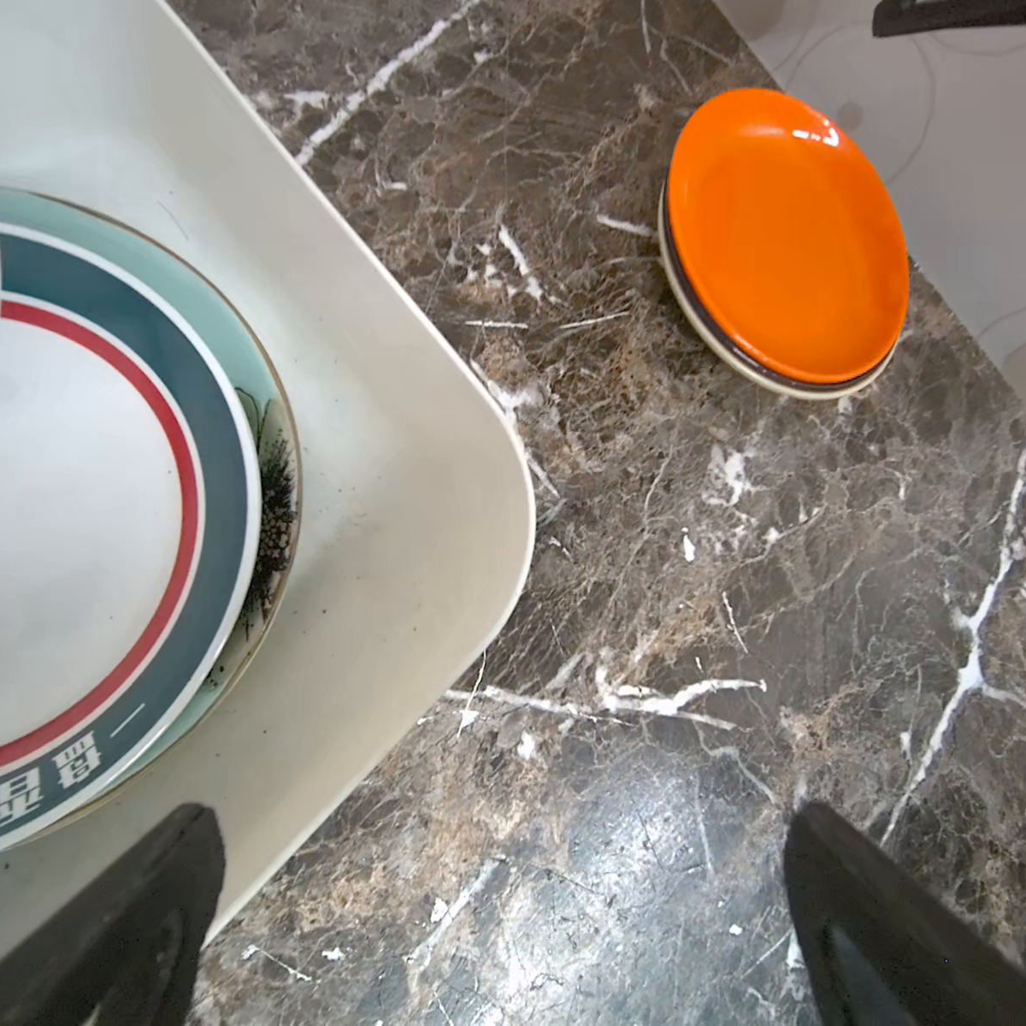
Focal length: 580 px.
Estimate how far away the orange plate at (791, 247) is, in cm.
27.9
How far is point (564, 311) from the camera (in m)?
0.283
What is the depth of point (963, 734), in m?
0.289
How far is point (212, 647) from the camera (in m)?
0.174
